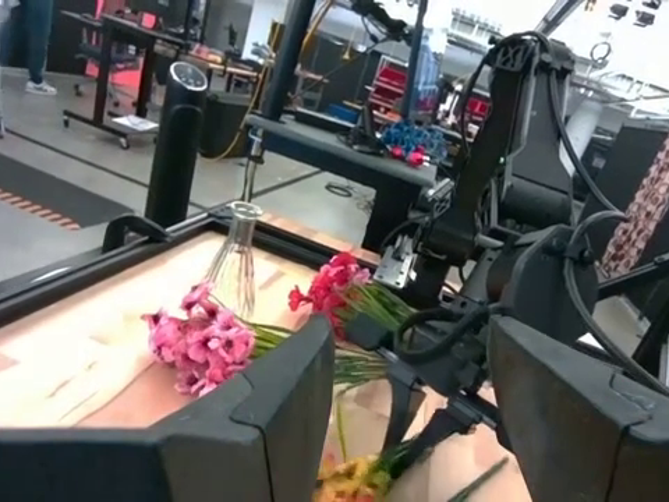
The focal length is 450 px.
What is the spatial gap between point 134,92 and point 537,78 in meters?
5.02

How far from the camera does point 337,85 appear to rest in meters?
4.64

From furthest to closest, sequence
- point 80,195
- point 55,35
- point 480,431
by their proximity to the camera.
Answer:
point 55,35
point 80,195
point 480,431

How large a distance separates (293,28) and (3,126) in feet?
11.82

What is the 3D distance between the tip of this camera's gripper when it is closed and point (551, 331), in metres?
0.21

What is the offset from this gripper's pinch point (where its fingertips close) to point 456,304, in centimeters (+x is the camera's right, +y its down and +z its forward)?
(8.0, 2.4, 25.2)

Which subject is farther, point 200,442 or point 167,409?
point 167,409

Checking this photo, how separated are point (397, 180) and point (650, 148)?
16.425ft

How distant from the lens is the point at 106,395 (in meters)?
0.39

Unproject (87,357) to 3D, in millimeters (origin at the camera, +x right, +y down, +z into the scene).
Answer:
(-220, 95, 419)

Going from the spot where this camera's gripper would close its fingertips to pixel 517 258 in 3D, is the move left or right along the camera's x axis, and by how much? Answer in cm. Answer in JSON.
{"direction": "right", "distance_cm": 10.4}

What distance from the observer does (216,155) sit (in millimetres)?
4614

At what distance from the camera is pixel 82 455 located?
0.119ft

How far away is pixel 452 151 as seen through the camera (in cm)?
120.9

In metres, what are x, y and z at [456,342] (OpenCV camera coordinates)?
(0.084, 0.063, 0.305)

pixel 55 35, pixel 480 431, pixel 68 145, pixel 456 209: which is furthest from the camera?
pixel 55 35

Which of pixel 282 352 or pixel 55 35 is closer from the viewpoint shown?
pixel 282 352

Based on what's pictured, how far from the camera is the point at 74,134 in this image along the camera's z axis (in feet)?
13.20

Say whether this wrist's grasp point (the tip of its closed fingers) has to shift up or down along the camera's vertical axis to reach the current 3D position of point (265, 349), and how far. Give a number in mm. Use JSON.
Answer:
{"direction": "down", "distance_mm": 71}

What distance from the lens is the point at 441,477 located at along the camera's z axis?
0.40m

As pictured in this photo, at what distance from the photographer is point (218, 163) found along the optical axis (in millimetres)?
4355

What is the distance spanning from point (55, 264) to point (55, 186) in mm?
1040

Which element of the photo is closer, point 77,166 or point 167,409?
point 167,409

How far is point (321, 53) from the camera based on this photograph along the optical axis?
4625mm

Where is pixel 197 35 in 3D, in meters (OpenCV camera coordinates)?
(-1.335, -2.112, 4.549)

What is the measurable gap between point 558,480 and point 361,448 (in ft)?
1.19

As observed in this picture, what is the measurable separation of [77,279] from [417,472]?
0.40 meters
